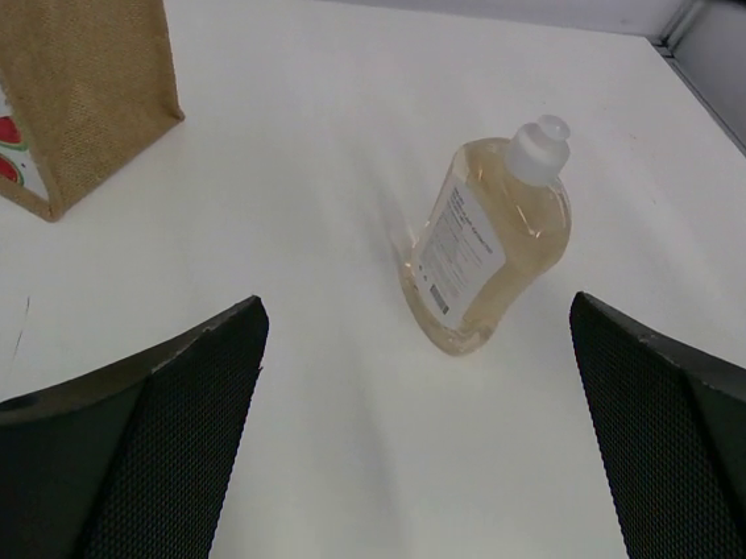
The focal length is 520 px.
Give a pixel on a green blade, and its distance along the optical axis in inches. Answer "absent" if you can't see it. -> absent
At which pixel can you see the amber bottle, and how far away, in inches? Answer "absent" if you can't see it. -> (492, 243), 11.5 inches
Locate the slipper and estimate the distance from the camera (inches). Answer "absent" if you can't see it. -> absent
